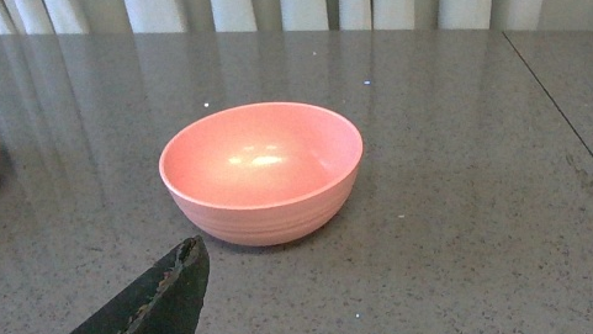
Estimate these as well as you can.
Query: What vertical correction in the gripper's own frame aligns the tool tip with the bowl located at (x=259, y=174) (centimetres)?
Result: Down by 15.4 cm.
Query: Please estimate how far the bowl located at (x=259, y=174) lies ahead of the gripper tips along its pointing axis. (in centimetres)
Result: 25.0 cm.
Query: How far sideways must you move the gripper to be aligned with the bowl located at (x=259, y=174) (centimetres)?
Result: Left by 8.3 cm.
